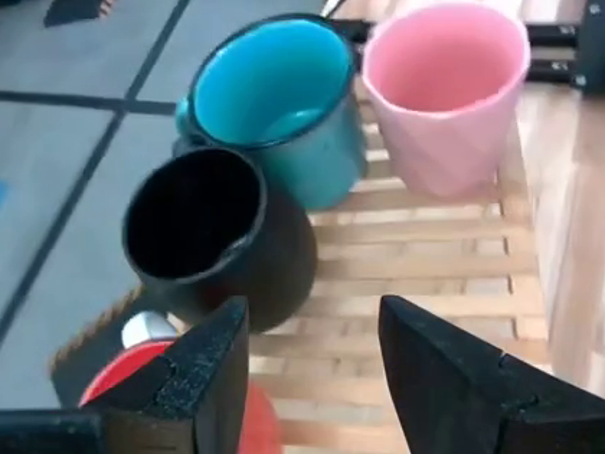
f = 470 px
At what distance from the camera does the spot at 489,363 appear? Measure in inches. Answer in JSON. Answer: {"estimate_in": 2.9}
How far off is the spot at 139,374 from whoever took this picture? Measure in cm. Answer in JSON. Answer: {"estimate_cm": 6.7}
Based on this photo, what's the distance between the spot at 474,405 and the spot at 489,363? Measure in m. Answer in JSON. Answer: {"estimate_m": 0.008}
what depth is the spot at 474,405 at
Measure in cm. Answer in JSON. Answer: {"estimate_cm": 6.7}
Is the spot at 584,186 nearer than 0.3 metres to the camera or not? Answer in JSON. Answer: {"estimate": false}
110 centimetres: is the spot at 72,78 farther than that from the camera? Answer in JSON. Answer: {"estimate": true}
